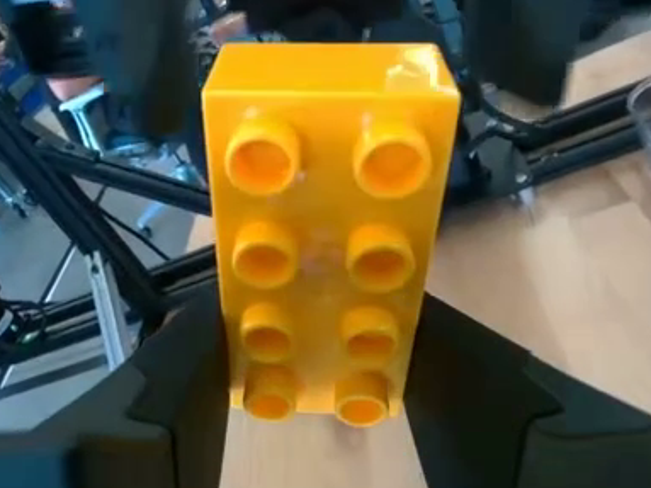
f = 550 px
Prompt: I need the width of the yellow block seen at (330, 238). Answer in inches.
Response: 1.2 in

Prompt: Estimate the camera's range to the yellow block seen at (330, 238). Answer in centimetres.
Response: 7.8 cm

